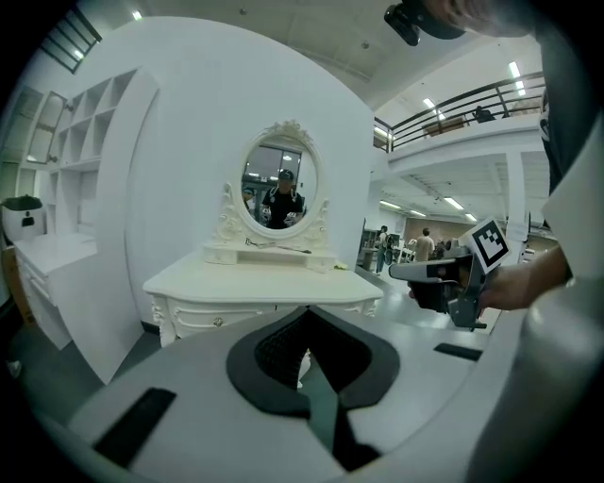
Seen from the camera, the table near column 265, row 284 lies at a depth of 21 inches.
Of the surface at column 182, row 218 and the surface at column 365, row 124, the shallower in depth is the surface at column 182, row 218.
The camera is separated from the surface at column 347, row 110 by 32 inches.
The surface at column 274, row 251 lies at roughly 29 inches from the camera.
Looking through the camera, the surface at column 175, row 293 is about 14 inches away.
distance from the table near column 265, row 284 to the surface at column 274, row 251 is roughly 9 inches
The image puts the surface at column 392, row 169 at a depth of 105 inches.
